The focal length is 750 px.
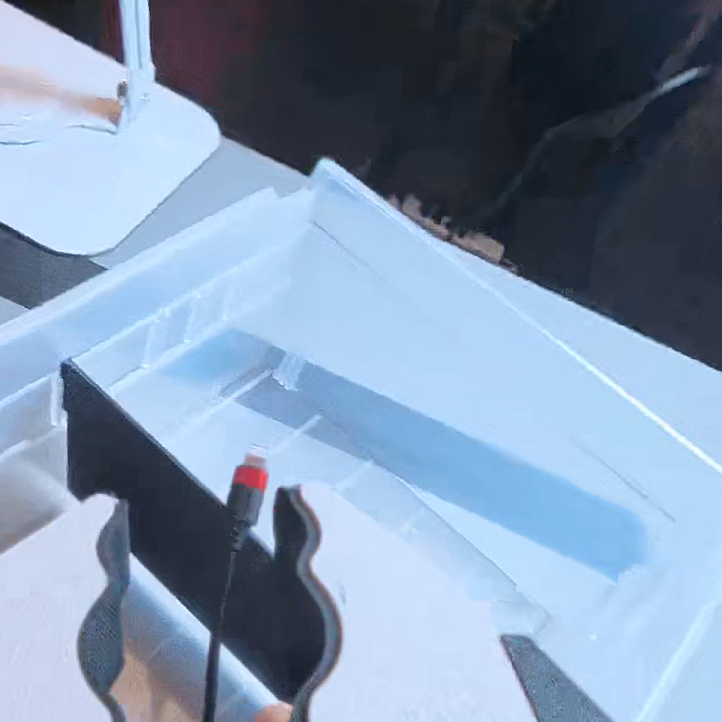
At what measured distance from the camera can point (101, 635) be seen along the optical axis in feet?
0.29

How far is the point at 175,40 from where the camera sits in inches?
69.66

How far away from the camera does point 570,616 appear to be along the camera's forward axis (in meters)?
0.34

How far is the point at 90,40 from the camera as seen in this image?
1887 millimetres

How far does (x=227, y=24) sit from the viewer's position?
175.2 centimetres

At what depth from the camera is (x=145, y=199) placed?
0.44m

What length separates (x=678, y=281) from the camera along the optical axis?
203.9cm

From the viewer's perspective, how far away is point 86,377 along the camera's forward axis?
242mm

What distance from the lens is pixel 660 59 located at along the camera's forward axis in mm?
2064
